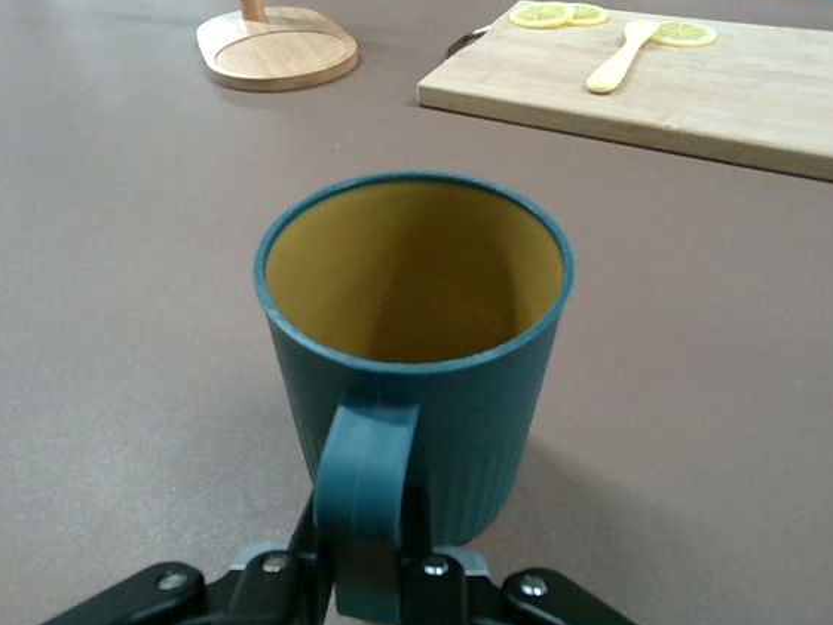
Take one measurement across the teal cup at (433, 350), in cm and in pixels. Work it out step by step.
True size ≈ 11.2 cm
Edges: (389, 174), (479, 530)
Size in the image = √((479 - 389)² + (530 - 174)²) = 367 px
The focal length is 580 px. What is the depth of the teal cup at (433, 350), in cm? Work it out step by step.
Depth = focal length × true size / size in the image = 580 × 11.2 / 367 = 17.7 cm
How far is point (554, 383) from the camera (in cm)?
24.0
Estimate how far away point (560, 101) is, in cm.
40.4
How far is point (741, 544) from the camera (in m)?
0.187
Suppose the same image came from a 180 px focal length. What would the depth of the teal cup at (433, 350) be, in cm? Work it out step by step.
Depth = focal length × true size / size in the image = 180 × 11.2 / 367 = 5.5 cm
